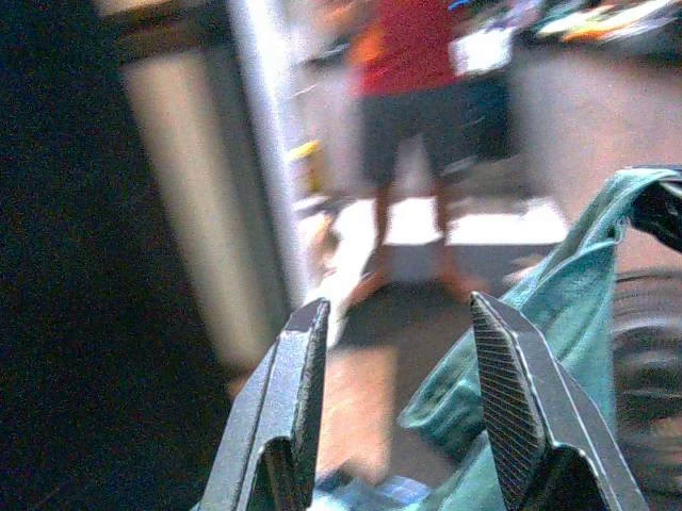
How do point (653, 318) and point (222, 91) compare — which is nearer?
point (653, 318)

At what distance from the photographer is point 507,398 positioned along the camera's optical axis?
83 millimetres

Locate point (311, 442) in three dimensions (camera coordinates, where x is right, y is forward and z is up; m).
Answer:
(-0.006, 0.081, -0.035)

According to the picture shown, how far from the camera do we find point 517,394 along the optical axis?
0.078m

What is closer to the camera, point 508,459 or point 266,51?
point 508,459

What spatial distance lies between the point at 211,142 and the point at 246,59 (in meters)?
0.210

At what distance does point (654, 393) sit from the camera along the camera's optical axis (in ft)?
1.797

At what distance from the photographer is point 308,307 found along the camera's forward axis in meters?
0.105

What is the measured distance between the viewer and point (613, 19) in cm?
125.3

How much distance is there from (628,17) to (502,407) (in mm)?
1498

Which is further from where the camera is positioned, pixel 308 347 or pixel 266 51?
pixel 266 51

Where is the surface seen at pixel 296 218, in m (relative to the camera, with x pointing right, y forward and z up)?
(-0.135, 1.235, 0.104)

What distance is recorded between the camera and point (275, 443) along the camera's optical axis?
0.069 m

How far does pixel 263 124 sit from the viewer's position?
1.049m

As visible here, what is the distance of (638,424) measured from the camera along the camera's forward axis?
563mm

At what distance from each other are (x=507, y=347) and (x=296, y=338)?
0.137ft

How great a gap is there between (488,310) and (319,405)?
0.145 feet

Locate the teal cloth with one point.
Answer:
(554, 320)
